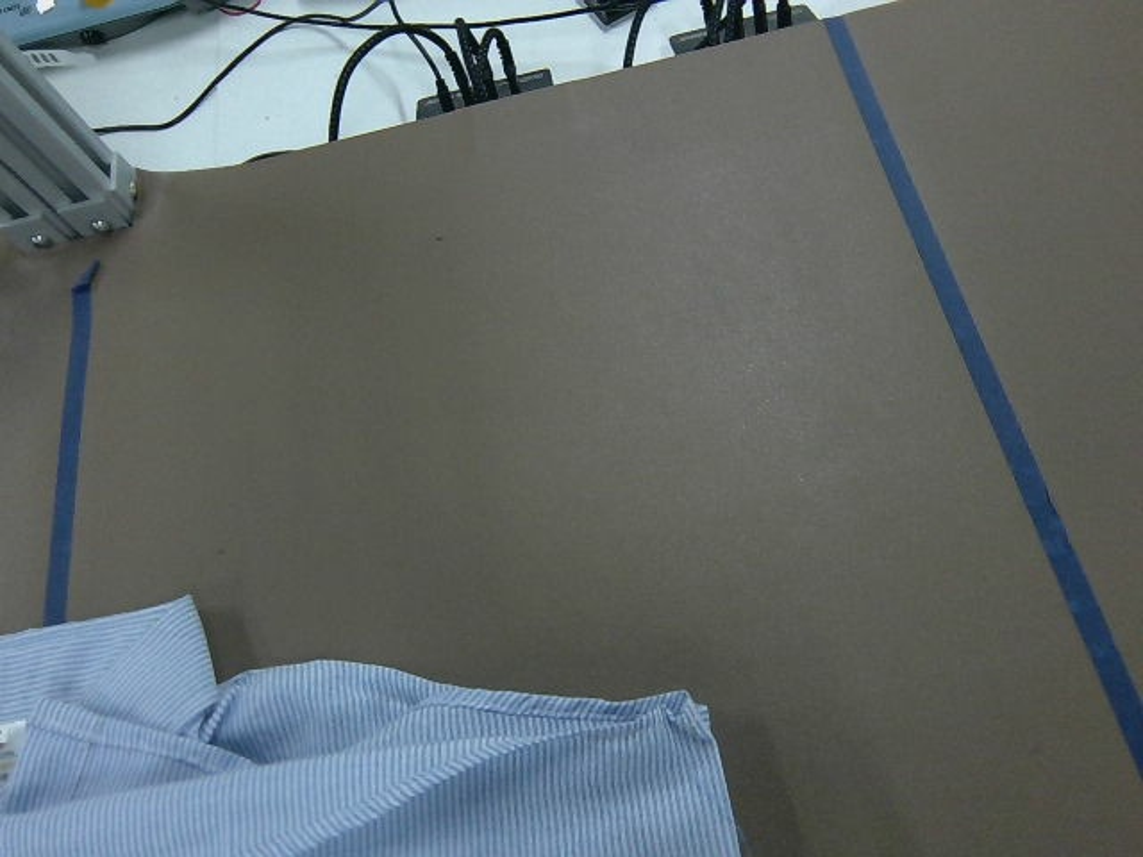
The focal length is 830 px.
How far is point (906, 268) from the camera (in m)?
0.357
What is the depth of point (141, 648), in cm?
33.3
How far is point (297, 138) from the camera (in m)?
0.589
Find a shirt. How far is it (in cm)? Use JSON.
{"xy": [324, 757], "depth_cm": 30.5}
